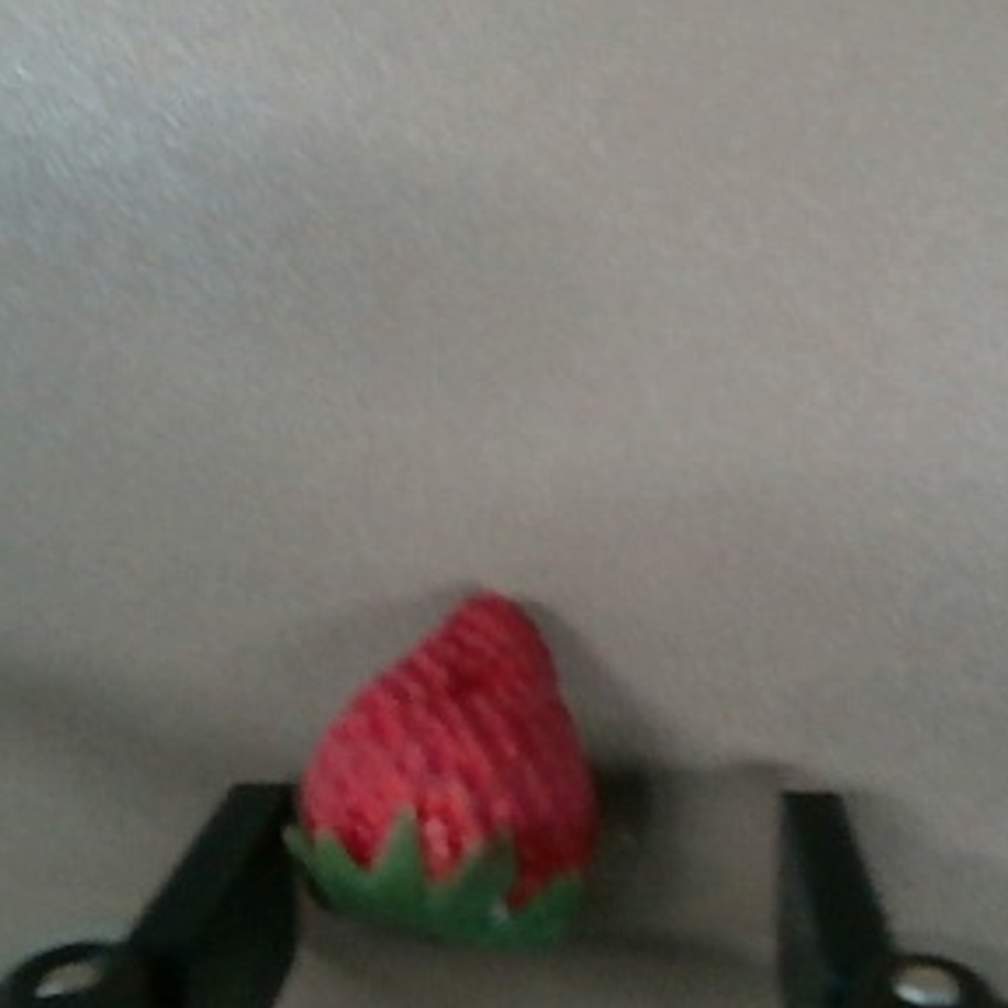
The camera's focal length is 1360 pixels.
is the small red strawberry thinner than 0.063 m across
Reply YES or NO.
YES.
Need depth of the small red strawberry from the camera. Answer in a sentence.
The depth of the small red strawberry is 0.132 m.
